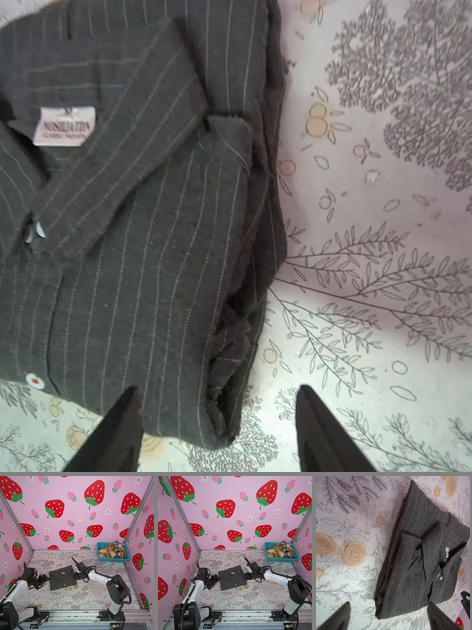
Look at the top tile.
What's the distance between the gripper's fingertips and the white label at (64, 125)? 6.1 in
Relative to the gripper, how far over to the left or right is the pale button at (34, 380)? left 4.1 in
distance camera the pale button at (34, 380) 6.5 in
